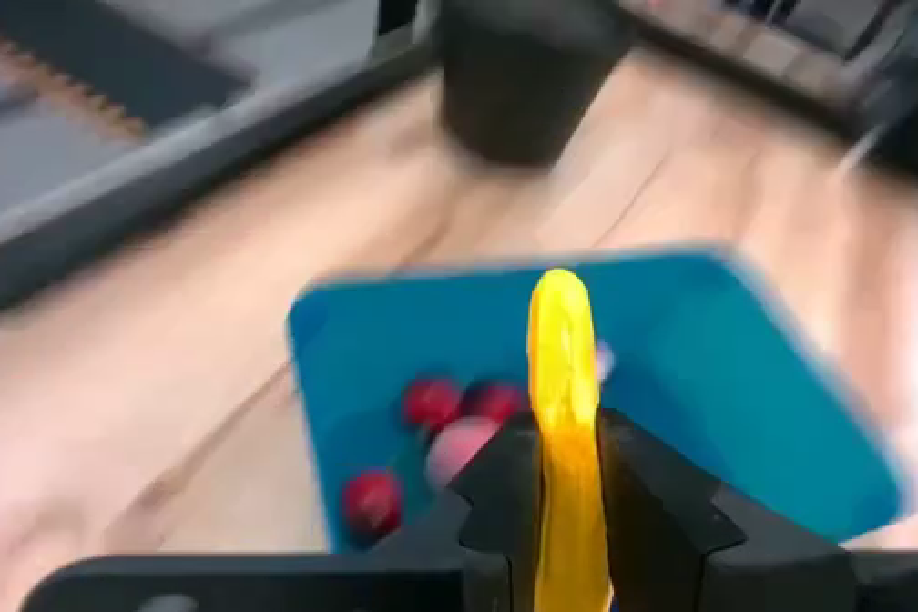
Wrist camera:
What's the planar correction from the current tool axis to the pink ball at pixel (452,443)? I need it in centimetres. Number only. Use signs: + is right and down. (-3.0, 5.1)
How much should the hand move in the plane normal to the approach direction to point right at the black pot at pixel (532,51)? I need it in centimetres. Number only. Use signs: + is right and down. (0.1, -8.8)
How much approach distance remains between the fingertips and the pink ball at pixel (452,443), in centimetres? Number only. 8.3
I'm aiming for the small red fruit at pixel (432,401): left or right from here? left
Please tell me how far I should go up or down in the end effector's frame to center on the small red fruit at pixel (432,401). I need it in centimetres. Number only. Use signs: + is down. 4.8
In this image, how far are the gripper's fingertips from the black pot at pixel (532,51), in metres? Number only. 0.251
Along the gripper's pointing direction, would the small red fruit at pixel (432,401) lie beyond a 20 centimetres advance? No.
